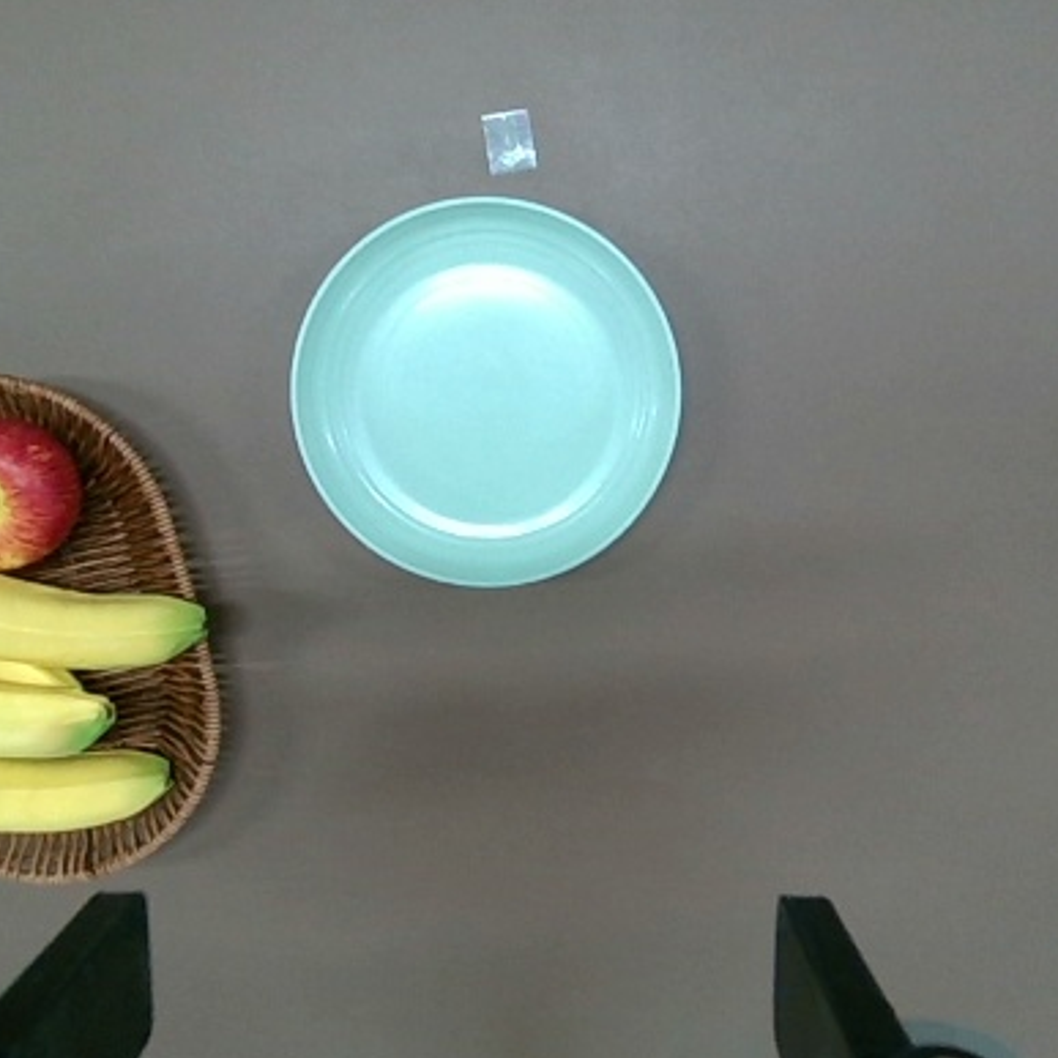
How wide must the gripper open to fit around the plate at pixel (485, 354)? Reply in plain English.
Best guess: 19.6 centimetres.
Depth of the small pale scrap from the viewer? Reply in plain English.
The small pale scrap sits about 53.8 centimetres away.
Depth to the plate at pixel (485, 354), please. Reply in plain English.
55.3 centimetres.
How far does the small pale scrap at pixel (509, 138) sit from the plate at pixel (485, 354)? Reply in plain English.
I get 11.0 centimetres.
